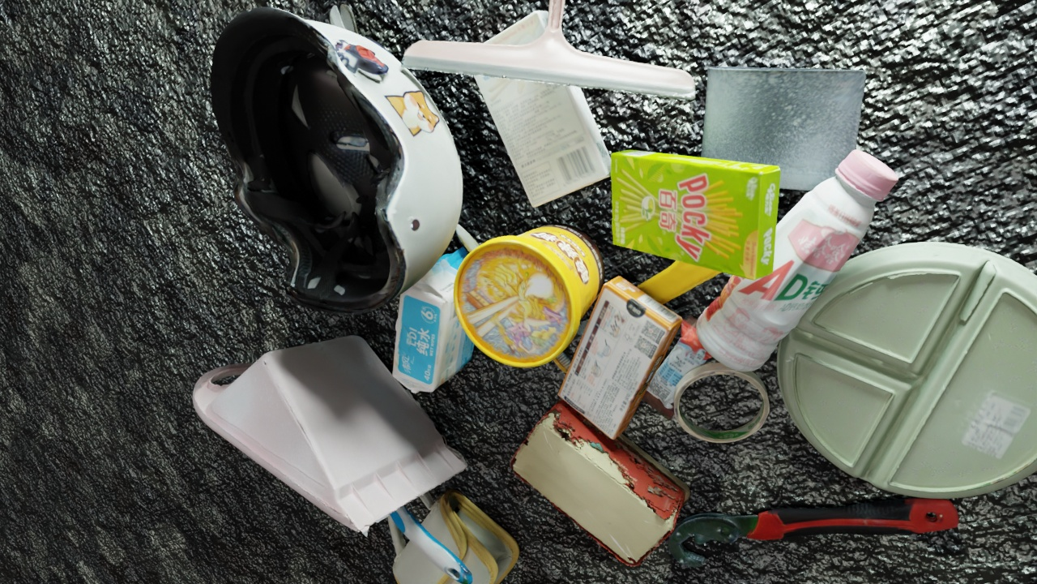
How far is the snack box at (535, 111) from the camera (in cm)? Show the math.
Opposite edges: (503, 29), (577, 190)
Real size ≈ 16.2 cm
Size in the image = √((577 - 503)² + (190 - 29)²) = 177 px
Focal length ≈ 740 px
Distance = focal length × real size / size in the image = 740 × 16.2 / 177 = 67.7 cm
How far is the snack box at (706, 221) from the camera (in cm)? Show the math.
Opposite edges: (611, 213), (777, 213)
Real size ≈ 13.8 cm
Size in the image = 777 - 611 = 166 px
Distance = focal length × real size / size in the image = 740 × 13.8 / 166 = 61.5 cm
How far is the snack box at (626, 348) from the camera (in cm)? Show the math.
Opposite edges: (648, 295), (582, 416)
Real size ≈ 13.2 cm
Size in the image = √((648 - 582)² + (416 - 295)²) = 138 px
Distance = focal length × real size / size in the image = 740 × 13.2 / 138 = 70.8 cm
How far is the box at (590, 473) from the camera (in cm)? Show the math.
Opposite edges: (534, 426), (668, 536)
Real size ≈ 17.7 cm
Size in the image = √((668 - 534)² + (536 - 426)²) = 173 px
Distance = focal length × real size / size in the image = 740 × 17.7 / 173 = 75.7 cm
